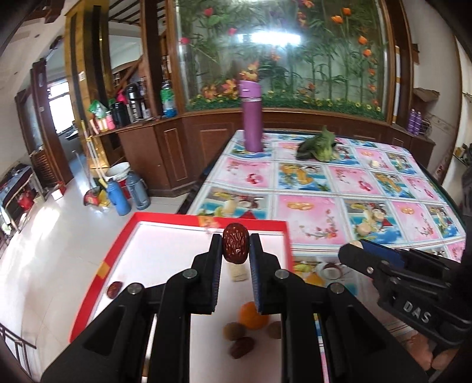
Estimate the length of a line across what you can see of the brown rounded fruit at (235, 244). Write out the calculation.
Physical span ≈ 2.7 cm
Opposite edges: (235, 222), (235, 263)
Span in pixels = 263 − 222 = 41 px
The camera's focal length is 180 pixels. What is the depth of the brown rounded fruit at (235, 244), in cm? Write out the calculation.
Depth = focal length × physical span / span in pixels = 180 × 2.7 / 41 = 11.9 cm
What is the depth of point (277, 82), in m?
1.16
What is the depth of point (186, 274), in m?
0.08
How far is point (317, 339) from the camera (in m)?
0.04
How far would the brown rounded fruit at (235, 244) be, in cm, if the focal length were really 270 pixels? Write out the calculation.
Depth = focal length × physical span / span in pixels = 270 × 2.7 / 41 = 17.8 cm
